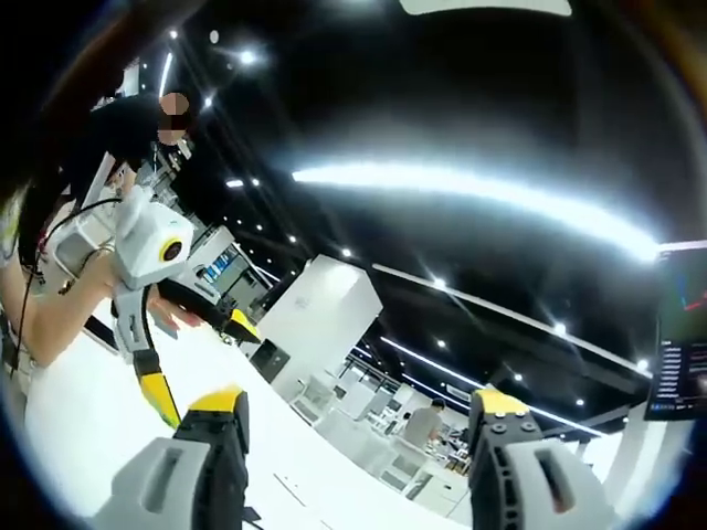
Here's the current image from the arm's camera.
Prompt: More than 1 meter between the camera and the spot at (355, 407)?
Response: Yes

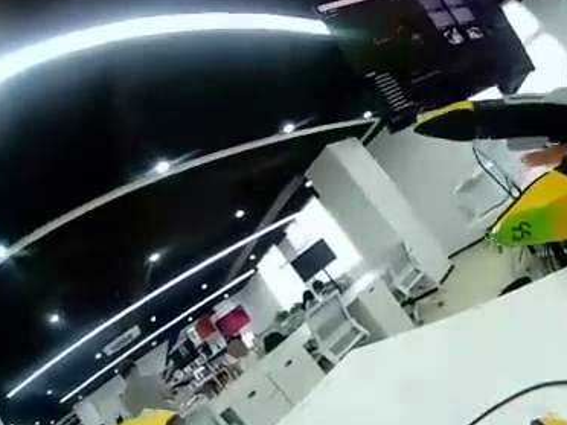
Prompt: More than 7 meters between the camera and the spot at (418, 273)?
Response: No

